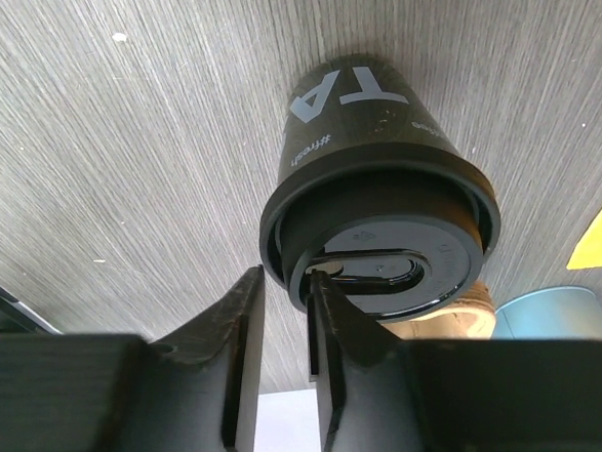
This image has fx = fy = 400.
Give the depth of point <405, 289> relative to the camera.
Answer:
Point <405, 289> sits about 152 mm away.
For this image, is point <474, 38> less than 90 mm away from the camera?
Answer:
No.
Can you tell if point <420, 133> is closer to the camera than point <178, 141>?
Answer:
Yes.
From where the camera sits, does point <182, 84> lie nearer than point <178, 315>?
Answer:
Yes.
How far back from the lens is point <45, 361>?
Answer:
Estimated at 32 mm.
